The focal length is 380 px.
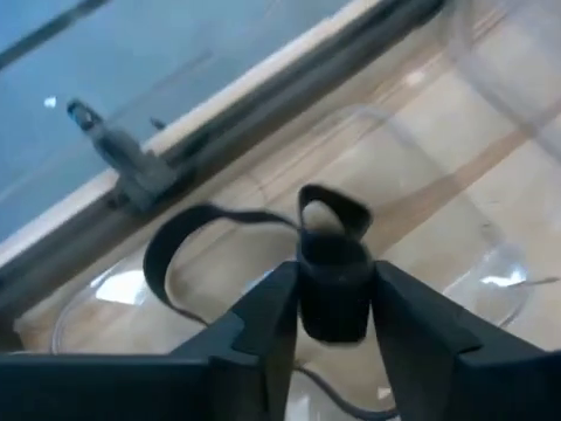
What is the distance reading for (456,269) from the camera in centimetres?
18.5

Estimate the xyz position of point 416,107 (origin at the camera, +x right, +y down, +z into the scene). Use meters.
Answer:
(0.078, -0.059, 0.213)

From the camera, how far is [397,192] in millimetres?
200

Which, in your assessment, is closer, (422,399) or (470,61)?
(422,399)

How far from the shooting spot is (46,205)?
0.788 feet

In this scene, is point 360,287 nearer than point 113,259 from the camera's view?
Yes

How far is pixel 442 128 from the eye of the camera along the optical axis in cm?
20.8

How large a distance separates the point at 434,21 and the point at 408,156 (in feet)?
0.298

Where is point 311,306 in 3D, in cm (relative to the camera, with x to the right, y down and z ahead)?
(0.8, 2.4, 9.5)

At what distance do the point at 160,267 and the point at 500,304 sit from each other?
17.1 cm

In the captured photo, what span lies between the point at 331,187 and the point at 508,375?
0.539ft

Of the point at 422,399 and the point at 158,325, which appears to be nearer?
the point at 422,399

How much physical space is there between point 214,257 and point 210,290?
0.057 ft

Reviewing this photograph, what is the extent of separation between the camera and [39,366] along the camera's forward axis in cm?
3.6

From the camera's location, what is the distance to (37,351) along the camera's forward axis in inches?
8.10

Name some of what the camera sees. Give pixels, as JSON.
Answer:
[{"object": "black rubber band", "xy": [168, 237]}]

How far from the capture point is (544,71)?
207mm

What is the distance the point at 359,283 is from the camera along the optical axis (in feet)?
0.295
